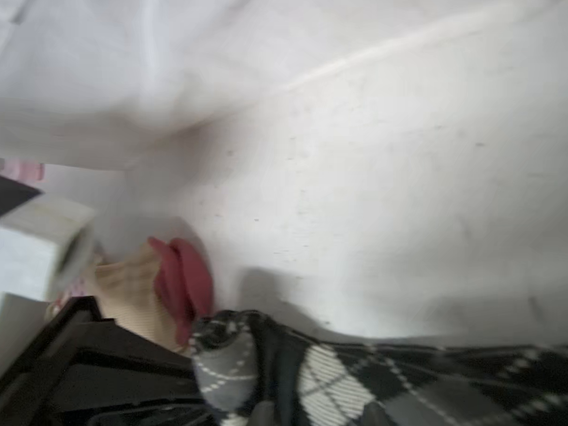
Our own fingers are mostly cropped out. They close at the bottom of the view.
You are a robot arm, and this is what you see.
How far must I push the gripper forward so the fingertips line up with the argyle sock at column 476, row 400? Approx. 0.5cm.
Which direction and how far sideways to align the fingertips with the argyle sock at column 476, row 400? Right by 5.2cm.
